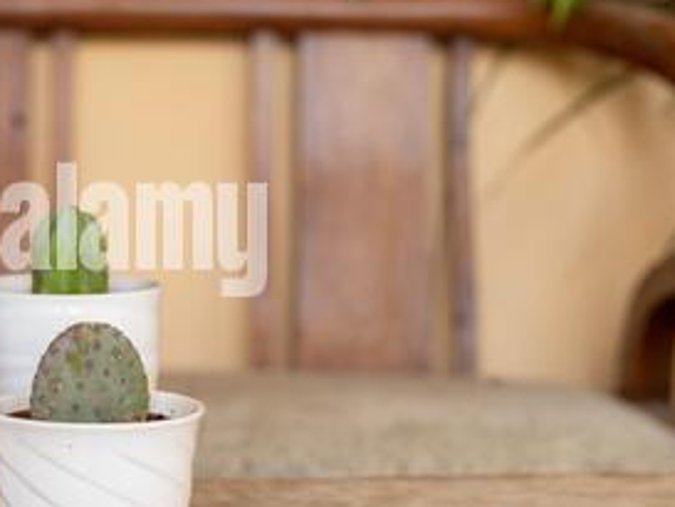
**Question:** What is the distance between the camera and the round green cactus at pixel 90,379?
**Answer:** 37.5 inches.

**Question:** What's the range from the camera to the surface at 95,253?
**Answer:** 42.6 inches.

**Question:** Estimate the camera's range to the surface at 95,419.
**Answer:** 37.6 inches.

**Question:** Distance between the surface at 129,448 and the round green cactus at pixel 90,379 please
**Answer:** 1.4 inches.

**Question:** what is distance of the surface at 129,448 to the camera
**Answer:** 37.2 inches.

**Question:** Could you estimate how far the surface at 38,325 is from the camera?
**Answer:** 42.0 inches.

